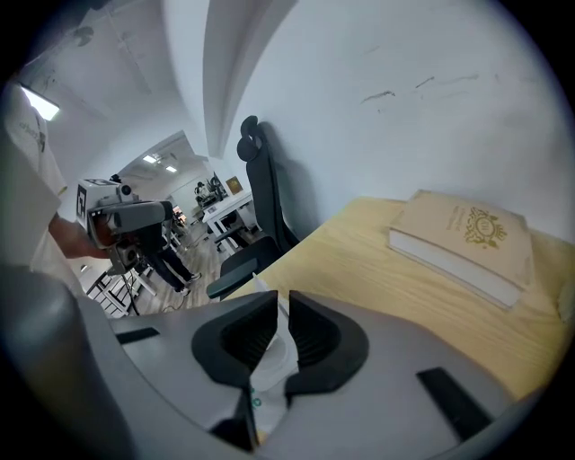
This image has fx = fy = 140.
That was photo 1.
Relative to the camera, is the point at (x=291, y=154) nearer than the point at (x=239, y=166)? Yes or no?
Yes
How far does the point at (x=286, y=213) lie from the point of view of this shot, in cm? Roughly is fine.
103
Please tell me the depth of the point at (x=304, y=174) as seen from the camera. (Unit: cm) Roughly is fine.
57
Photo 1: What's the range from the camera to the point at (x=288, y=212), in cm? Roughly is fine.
97
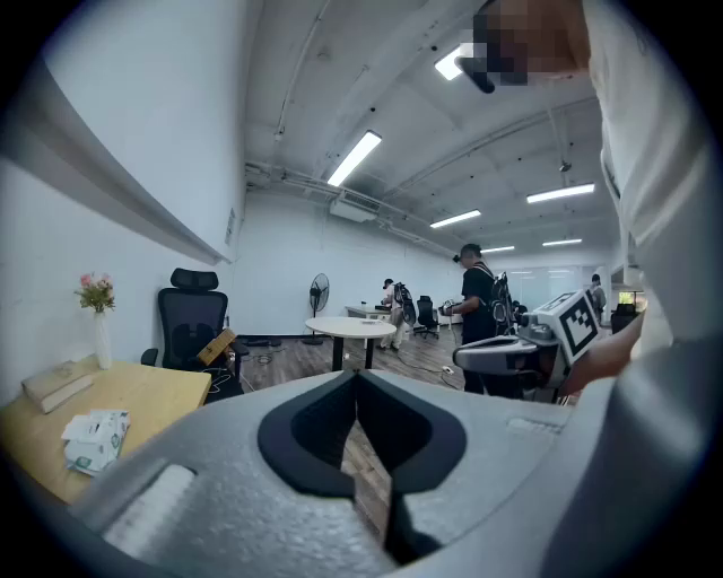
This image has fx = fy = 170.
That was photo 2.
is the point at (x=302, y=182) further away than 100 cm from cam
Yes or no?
Yes
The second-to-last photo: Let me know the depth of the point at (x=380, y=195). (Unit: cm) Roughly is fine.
34
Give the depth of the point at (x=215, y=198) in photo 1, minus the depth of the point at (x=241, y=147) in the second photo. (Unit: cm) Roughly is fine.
103
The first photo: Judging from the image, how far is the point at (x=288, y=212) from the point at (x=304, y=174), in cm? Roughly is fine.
42
